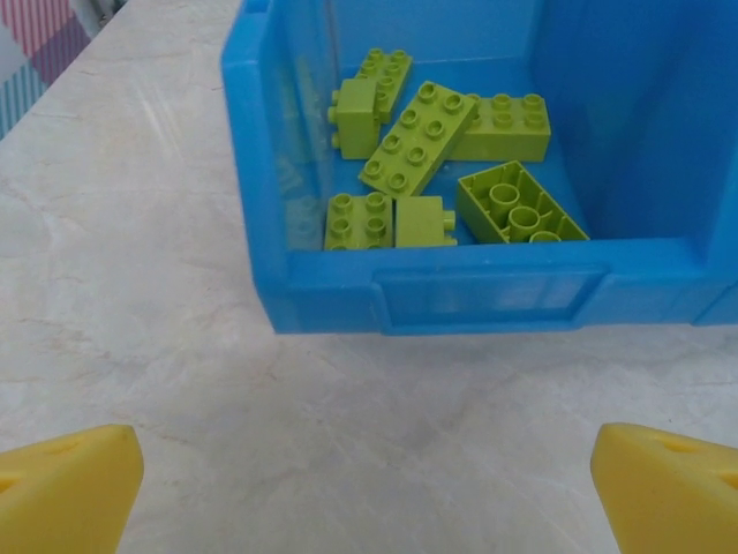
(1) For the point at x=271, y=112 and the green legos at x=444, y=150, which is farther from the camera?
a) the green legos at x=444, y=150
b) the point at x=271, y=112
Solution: a
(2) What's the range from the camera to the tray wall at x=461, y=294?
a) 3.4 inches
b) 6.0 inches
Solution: b
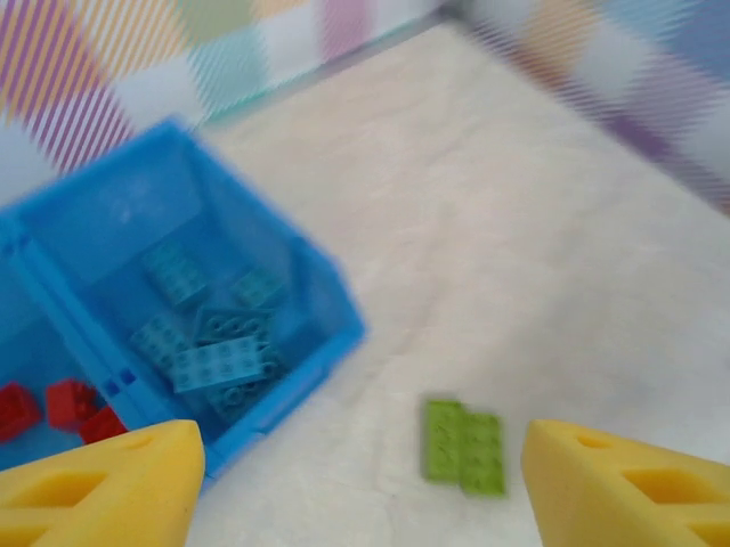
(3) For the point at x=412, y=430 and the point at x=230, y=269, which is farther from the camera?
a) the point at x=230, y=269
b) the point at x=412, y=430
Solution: a
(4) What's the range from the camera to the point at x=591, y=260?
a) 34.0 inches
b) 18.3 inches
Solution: b
